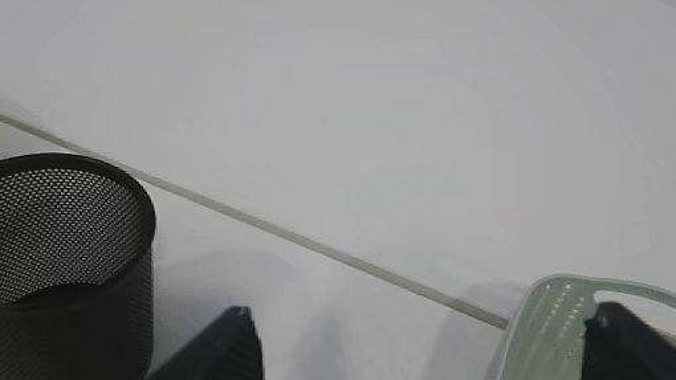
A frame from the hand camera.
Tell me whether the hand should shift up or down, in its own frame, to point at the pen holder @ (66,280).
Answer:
Down
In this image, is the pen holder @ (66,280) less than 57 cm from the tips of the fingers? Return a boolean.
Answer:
True
